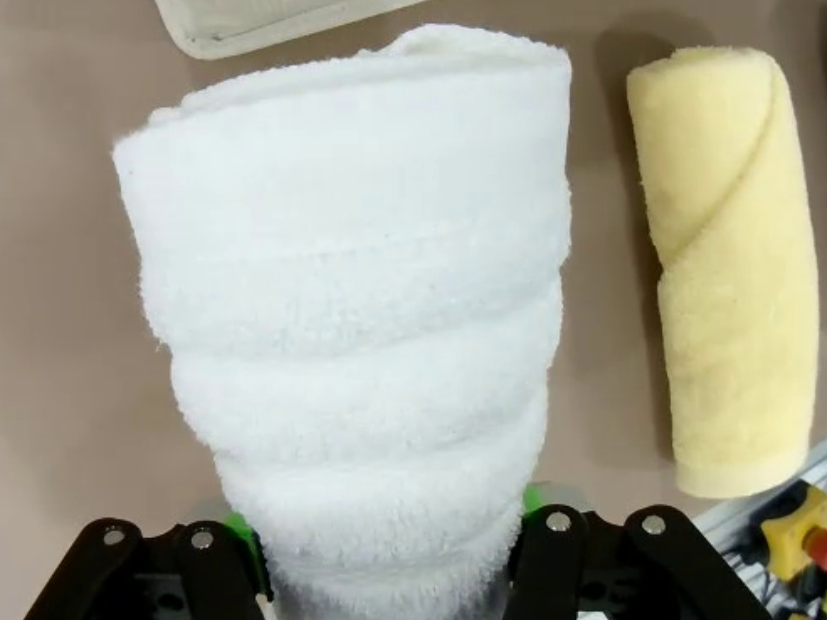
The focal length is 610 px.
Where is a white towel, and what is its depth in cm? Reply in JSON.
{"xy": [348, 222], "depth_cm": 7.5}
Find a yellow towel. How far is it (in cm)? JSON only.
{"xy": [711, 108], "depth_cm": 21.5}
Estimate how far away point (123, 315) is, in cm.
25.4
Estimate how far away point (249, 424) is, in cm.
8.7
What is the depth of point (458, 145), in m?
0.075
